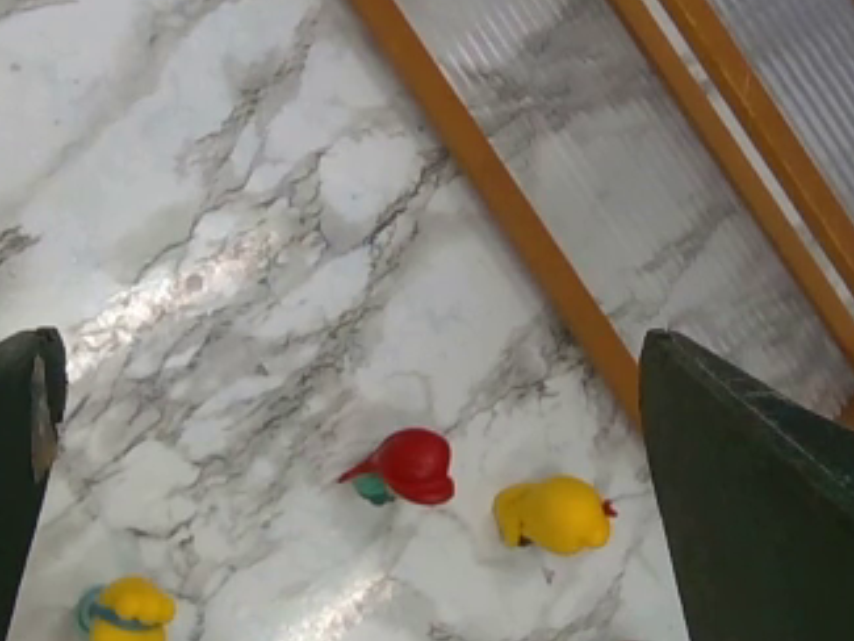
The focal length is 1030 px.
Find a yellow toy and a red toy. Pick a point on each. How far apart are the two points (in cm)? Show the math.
Yellow toy: at (555, 513), depth ≈ 48.3 cm
Red toy: at (411, 461), depth ≈ 45.9 cm
Offset in the image plane ≈ 7.5 cm
Depth offset = 48.3 − 45.9 = 2.4 cm
Total distance = √(offset in the image plane² + depth offset²) = √(7.5² + 2.4²) = 7.9 cm
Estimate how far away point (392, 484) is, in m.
0.460
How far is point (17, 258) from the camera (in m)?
0.449
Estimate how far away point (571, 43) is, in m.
0.639
